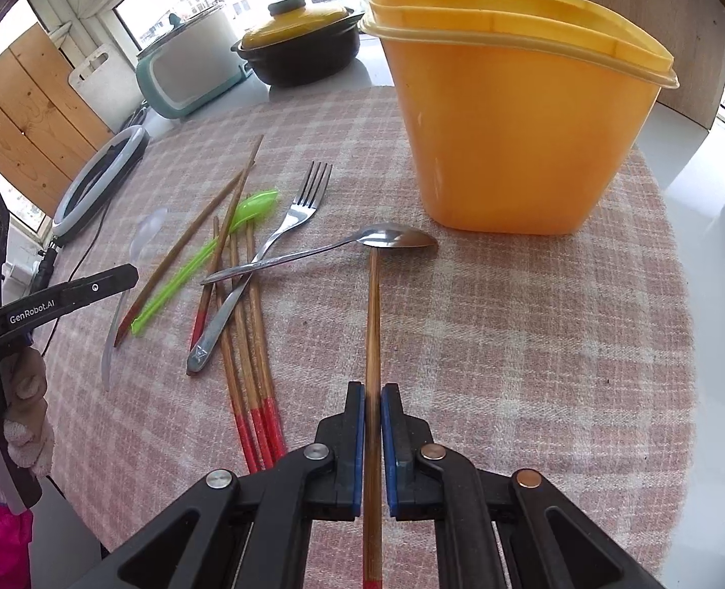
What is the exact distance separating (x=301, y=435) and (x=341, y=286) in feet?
0.285

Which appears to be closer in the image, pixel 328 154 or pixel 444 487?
pixel 444 487

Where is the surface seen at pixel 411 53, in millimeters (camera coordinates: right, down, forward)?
(16, -83, 83)

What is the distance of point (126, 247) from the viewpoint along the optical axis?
0.264 metres

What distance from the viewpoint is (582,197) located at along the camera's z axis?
0.409ft

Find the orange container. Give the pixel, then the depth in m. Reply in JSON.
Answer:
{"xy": [511, 128], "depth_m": 0.099}

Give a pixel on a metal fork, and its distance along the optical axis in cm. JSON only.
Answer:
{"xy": [283, 230], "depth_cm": 20.8}

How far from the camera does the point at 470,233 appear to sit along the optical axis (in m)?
0.178

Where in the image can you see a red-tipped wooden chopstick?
[373, 321]

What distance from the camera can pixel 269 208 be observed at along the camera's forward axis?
224 mm

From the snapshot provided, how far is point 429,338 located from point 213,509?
0.420 feet

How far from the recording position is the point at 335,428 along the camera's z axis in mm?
88

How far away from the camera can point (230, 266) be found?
20.9cm

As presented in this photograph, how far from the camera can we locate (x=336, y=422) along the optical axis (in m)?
0.091

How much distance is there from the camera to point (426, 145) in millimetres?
127

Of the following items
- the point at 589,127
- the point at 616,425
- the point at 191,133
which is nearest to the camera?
the point at 589,127

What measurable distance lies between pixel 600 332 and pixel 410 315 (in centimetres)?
11.2

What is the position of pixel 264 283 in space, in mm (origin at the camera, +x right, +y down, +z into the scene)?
(-64, -8, 197)

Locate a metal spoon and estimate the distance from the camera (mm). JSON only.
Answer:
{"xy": [390, 238], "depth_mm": 181}

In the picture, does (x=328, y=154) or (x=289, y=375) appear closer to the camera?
(x=289, y=375)

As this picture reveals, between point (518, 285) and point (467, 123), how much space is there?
0.310ft
